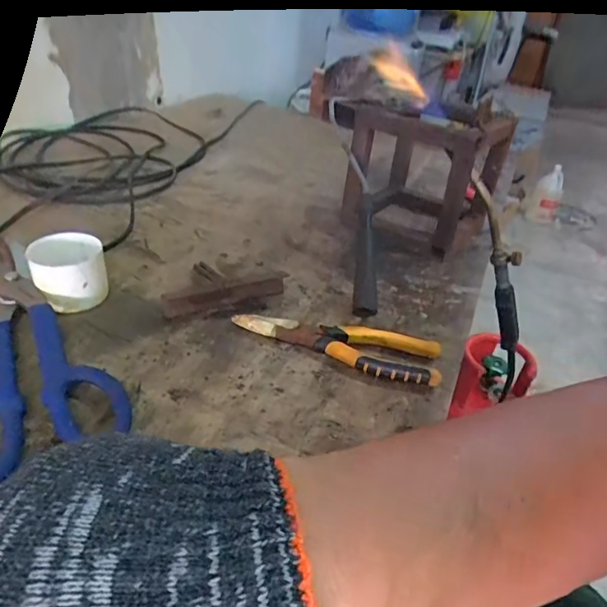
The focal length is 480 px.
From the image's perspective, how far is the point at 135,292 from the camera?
1.641 feet

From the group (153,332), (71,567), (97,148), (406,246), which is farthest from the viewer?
(97,148)

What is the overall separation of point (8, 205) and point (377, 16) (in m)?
1.225

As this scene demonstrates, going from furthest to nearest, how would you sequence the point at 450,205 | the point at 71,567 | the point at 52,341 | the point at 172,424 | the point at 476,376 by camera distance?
the point at 476,376 > the point at 450,205 > the point at 52,341 > the point at 172,424 > the point at 71,567

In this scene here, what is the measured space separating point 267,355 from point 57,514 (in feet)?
1.041

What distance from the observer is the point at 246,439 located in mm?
352

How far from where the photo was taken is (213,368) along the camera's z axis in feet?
1.342

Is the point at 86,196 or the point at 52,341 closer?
the point at 52,341

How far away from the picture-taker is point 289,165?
0.862 metres

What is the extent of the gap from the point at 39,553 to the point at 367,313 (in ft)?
1.322

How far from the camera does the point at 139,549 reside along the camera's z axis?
0.349 ft

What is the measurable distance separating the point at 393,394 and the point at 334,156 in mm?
555

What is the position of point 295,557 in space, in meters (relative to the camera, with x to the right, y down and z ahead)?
(-0.002, 0.062, 0.116)

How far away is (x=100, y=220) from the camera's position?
0.620 metres

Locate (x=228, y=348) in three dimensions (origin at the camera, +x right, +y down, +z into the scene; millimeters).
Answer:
(-68, 41, 432)

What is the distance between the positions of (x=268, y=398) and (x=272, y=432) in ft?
0.114

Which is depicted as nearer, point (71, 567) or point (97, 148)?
point (71, 567)

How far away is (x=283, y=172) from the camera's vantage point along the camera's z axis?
0.826m

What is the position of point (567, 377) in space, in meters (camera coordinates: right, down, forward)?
(1.061, 0.299, 1.922)

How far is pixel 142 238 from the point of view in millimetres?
595

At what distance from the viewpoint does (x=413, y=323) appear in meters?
0.482

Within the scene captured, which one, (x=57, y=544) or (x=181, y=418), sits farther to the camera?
(x=181, y=418)

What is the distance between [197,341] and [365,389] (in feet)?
0.518
